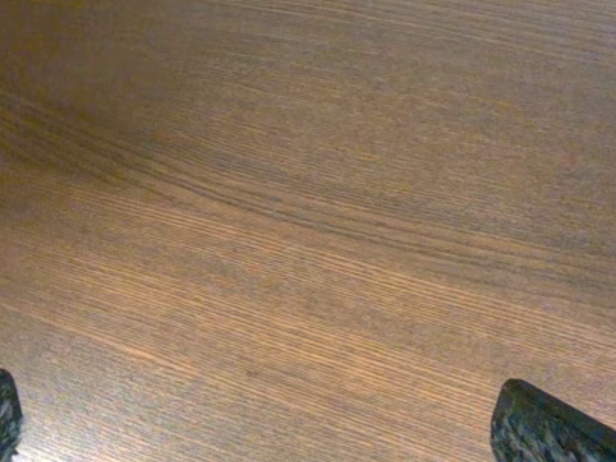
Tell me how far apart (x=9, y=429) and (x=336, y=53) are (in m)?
0.336

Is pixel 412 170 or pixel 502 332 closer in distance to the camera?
pixel 502 332

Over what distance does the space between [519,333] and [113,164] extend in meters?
0.288

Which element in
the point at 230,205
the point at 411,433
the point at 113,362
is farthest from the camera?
the point at 230,205

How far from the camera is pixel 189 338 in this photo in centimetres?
30.3

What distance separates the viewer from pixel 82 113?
365 millimetres

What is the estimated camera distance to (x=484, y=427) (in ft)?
0.913

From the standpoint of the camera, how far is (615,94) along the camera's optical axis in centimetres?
34.2

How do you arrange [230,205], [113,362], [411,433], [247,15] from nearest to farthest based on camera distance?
[411,433] → [113,362] → [230,205] → [247,15]

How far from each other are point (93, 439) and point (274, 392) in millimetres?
113

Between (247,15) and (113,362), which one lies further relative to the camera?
(247,15)

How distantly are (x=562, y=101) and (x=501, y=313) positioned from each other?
15.4cm

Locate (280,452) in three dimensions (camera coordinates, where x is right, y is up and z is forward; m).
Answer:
(-0.016, -0.125, 0.279)

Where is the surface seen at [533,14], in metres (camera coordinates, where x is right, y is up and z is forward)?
(0.161, 0.157, 0.368)

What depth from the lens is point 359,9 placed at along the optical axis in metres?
0.380

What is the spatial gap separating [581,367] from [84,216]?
0.324 meters

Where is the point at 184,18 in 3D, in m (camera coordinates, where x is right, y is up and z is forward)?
(-0.100, 0.171, 0.389)

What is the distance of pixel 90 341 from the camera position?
30.5cm

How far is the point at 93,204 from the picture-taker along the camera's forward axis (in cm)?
33.8

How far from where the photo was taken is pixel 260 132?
34.9cm

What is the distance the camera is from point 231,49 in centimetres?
37.6

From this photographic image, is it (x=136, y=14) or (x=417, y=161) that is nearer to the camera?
(x=417, y=161)

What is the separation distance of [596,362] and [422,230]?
0.391ft
